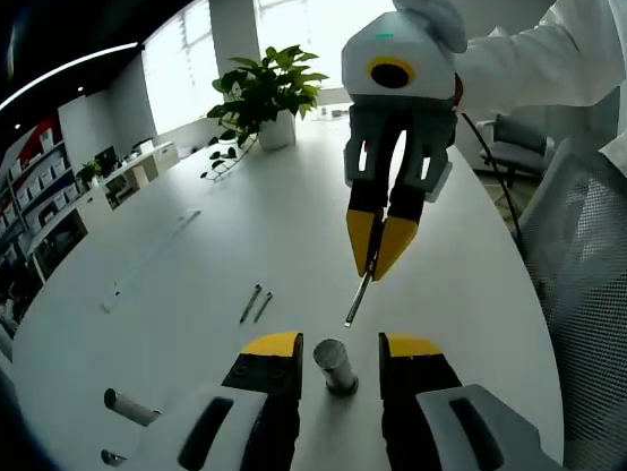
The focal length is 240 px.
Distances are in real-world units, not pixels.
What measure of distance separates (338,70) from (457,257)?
2.369 m

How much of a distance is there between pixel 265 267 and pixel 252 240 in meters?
0.070

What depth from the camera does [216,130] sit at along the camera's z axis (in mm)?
2773

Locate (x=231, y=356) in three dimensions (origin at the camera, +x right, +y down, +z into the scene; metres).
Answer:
(-0.081, 0.116, 0.201)

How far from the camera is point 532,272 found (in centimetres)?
20.5

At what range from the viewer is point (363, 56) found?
0.106m

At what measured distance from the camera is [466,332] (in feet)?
0.561

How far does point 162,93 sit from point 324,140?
366.8cm

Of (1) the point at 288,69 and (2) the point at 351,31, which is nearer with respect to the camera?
(1) the point at 288,69

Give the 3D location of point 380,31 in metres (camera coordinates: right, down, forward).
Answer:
(0.034, -0.113, 0.093)

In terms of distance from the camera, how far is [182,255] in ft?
1.165

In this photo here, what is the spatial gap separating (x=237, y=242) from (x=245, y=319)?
0.485 ft

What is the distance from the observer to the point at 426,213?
0.328 metres

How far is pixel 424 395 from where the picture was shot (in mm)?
57

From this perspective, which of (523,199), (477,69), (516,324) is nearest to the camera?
(477,69)

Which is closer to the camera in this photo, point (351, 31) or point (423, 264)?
point (423, 264)

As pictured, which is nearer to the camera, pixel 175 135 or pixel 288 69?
pixel 288 69

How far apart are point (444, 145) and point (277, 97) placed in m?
0.632

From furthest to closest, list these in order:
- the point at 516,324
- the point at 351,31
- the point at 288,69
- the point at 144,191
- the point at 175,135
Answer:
the point at 175,135 > the point at 351,31 > the point at 144,191 > the point at 288,69 > the point at 516,324

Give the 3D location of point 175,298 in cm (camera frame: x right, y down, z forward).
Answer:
(-18.6, 8.4, 27.6)

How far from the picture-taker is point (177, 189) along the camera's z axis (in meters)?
0.657

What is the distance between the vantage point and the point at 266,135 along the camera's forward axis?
0.723 m

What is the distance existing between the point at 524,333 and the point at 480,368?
0.063m
